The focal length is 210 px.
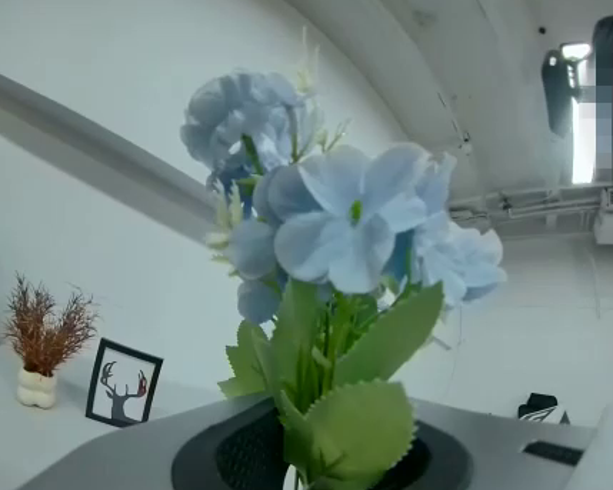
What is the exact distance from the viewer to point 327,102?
1.18 m

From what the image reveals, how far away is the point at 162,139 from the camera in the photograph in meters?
0.64

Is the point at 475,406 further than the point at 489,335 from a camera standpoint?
No

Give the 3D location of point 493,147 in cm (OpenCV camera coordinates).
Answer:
(175.5, -101.9, 163.2)

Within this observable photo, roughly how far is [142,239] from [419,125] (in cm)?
212.3

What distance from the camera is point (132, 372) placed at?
353 millimetres

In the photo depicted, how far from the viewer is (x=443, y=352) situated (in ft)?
6.68

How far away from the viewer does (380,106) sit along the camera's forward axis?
1.58 m

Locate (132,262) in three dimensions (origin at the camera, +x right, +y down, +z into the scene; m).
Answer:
(-0.613, 0.037, 0.648)

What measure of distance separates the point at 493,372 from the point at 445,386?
0.59 metres

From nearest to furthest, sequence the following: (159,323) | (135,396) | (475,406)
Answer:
(135,396) → (159,323) → (475,406)

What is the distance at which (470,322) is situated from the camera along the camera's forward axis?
210.0 cm

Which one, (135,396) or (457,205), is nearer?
(135,396)

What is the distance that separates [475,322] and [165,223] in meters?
3.04

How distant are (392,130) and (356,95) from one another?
1.422 feet

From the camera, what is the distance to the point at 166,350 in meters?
0.65

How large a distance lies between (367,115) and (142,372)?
70.58 inches

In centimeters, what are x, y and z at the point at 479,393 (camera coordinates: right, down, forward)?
(189.3, 153.3, 157.0)

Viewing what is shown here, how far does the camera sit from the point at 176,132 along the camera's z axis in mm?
671

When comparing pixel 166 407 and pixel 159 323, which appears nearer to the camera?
pixel 166 407

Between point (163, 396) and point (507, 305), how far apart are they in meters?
3.14

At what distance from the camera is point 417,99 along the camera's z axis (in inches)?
59.38

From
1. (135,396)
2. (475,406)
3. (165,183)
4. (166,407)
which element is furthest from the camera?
(475,406)
